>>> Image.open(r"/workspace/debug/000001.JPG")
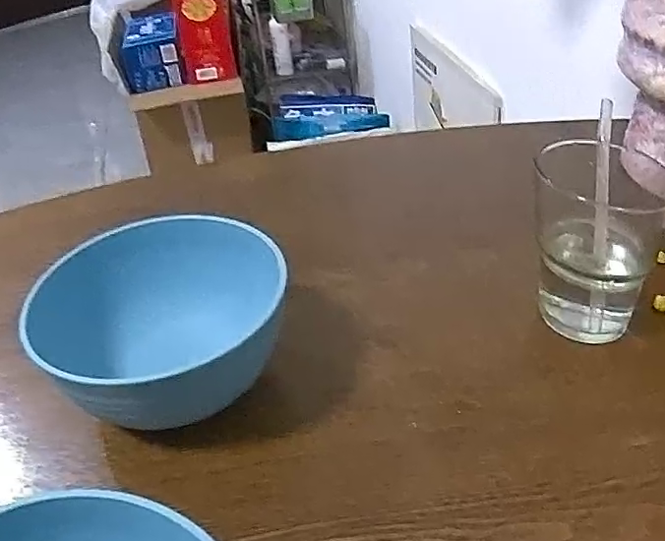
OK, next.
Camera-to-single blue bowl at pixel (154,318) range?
18.1 inches
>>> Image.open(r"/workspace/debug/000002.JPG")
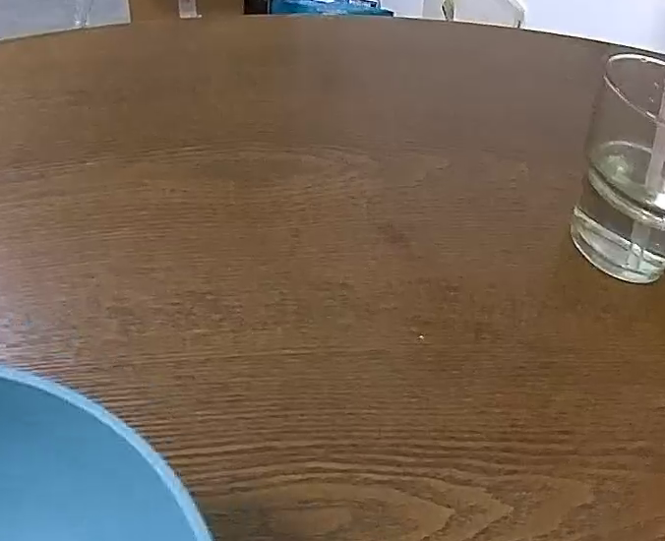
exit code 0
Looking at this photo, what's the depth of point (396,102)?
19.6 inches
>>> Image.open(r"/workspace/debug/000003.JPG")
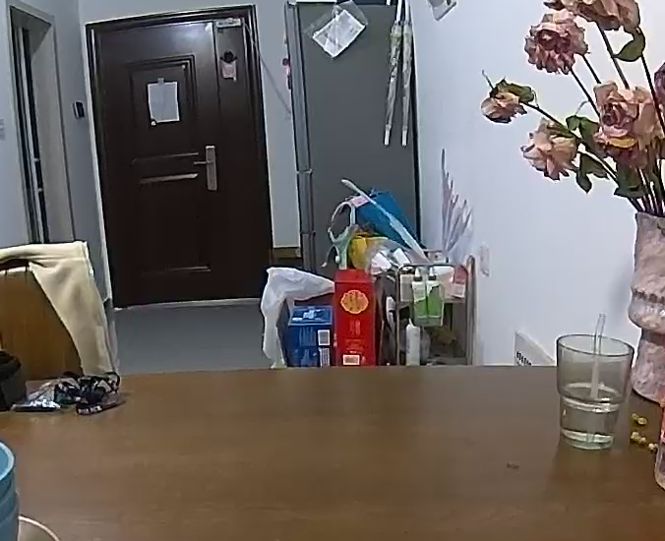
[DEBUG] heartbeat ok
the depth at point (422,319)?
94.0 inches
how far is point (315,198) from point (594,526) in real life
119.7 inches
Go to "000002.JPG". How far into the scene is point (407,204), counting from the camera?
16.5 inches
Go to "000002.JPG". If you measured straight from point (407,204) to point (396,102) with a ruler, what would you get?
4.4 inches
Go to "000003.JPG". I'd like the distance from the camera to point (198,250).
211.6 inches
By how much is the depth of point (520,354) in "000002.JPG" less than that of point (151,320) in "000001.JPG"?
4.5 inches
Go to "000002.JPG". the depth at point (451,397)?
12.7 inches
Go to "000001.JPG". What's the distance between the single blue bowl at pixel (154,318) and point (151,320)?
0.1 inches
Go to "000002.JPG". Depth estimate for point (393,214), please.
16.1 inches
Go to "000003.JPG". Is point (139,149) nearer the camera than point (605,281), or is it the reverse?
Point (605,281)
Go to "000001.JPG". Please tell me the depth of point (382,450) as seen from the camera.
15.3 inches
